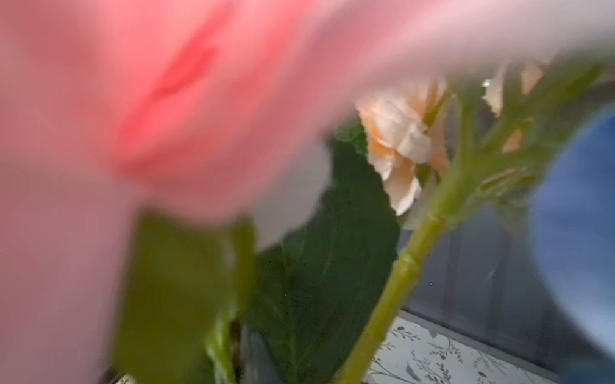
the spot at (473, 284)/the spot at (275, 345) farther from lens ... the spot at (473, 284)
the spot at (438, 364) distance from the spot at (473, 284) ... 4.8 inches
real distance the spot at (275, 345) to the spot at (398, 352) ... 20.8 inches
estimated depth of the spot at (398, 352) ... 25.1 inches
depth at the spot at (438, 364) ... 24.7 inches
